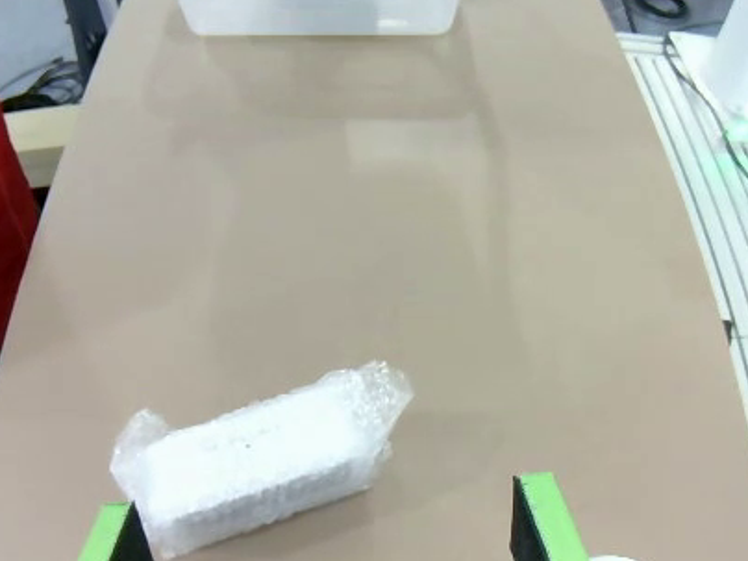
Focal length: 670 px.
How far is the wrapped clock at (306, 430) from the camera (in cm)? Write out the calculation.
True size ≈ 17.7 cm
Endpoints: (127, 495), (411, 394)
Size in pixels = √((411 − 127)² + (495 − 394)²) = 301 px
Depth = focal length × true size ÷ size in pixels = 670 × 17.7 ÷ 301 = 39.4 cm
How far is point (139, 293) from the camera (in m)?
0.535
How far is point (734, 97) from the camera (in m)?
0.792
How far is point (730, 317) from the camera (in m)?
0.654
